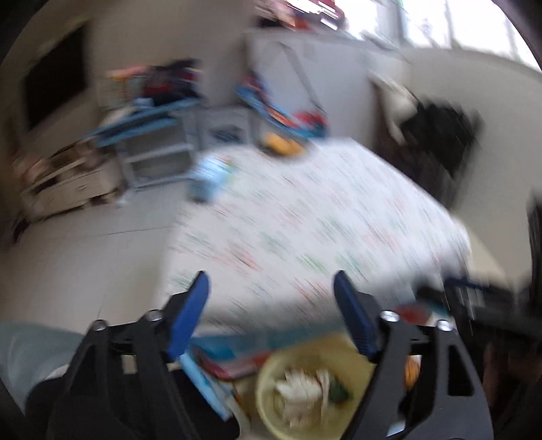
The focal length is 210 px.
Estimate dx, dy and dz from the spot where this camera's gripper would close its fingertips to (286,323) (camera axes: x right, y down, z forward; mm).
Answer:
(19, 82, 83)

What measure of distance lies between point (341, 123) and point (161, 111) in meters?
1.165

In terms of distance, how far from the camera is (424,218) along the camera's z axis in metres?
0.286

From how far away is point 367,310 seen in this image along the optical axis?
8.0 cm

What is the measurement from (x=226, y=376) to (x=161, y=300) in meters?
0.255

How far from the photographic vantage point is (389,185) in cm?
38.4

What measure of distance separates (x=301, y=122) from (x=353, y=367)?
1.291 meters

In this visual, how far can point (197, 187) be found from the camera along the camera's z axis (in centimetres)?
34.0

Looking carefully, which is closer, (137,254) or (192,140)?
(137,254)

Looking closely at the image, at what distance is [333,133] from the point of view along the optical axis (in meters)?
1.345

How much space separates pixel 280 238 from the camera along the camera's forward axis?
28.0 centimetres

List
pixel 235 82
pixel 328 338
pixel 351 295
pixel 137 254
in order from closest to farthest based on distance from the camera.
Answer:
1. pixel 351 295
2. pixel 328 338
3. pixel 137 254
4. pixel 235 82

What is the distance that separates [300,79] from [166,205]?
1157 millimetres

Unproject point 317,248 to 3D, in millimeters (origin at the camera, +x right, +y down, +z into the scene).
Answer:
(62, 36, 261)

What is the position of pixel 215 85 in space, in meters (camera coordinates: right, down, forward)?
(-0.388, -0.963, 1.229)

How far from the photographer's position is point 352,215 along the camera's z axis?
1.027ft

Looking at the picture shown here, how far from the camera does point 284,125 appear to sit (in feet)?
4.009

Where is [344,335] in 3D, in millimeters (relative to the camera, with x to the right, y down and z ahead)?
(133, 205, 312)

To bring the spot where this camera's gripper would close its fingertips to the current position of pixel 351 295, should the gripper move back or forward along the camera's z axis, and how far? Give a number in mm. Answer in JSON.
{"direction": "back", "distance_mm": 37}

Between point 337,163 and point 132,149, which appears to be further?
point 132,149

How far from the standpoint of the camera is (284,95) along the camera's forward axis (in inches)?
45.11

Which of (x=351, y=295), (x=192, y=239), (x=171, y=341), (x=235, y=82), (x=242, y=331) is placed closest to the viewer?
(x=171, y=341)

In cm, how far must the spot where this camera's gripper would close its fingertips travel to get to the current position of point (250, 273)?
10.7

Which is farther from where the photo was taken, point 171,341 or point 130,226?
point 130,226

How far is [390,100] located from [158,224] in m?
1.654

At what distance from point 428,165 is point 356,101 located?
0.658 m

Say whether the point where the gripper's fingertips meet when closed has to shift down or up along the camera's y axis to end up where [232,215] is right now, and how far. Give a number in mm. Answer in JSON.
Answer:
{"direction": "up", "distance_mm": 42}
